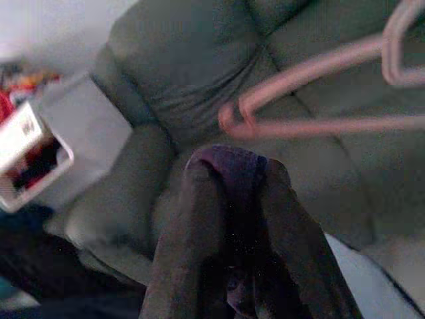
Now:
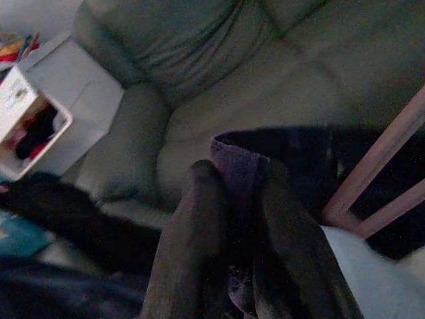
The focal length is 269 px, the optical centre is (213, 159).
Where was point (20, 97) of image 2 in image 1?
[28, 131]
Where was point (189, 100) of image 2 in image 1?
[195, 145]
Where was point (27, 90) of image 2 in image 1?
[35, 125]
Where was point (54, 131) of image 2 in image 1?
[55, 166]
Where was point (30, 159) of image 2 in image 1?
[28, 193]
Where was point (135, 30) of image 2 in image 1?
[150, 75]
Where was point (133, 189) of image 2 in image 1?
[124, 236]
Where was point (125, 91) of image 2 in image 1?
[132, 130]
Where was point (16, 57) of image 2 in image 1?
[34, 88]
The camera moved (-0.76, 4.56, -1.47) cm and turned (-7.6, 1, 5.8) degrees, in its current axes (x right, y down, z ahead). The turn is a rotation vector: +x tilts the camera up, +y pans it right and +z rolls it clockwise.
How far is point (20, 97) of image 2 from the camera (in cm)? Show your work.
Match in image 1: (28, 131)
Lens distortion: small
Without the rotation = (28, 131) rotated by (7.6, -1, -5.8) degrees = (14, 114)
Disparity in y = 114 - 97 = 17 px
Pixels from centre = 114 - 159 = -45 px
Depth = (focal length * move down - pixels from centre * move ahead) / disparity = (269 * 4.56 - (-45) * (-1.47)) / 17 = (1226.64 - 66.15) / 17 = 1160.49 / 17 = 68.3 cm
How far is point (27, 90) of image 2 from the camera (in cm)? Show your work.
Match in image 1: (35, 125)
Lens distortion: small
Without the rotation = (35, 125) rotated by (7.6, -1, -5.8) degrees = (20, 107)
Disparity in y = 107 - 90 = 17 px
Pixels from centre = 107 - 159 = -52 px
Depth = (focal length * move down - pixels from centre * move ahead) / disparity = (269 * 4.56 - (-52) * (-1.47)) / 17 = (1226.64 - 76.44) / 17 = 1150.2 / 17 = 67.7 cm
